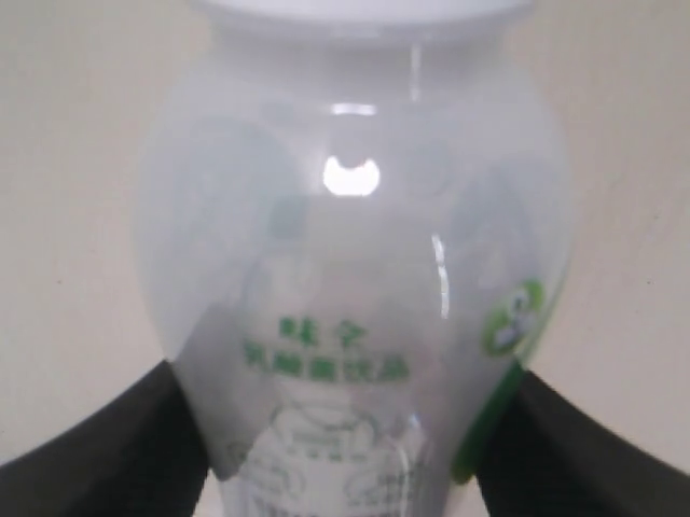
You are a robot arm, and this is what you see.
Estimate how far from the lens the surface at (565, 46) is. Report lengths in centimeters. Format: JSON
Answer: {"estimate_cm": 12.8}
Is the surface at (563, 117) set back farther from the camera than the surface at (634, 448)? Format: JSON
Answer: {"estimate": true}
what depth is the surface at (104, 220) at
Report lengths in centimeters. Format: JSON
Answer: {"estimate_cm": 21.5}
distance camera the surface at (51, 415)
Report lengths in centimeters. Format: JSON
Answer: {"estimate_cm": 36.9}
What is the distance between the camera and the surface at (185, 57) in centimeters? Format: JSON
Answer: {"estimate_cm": 15.5}
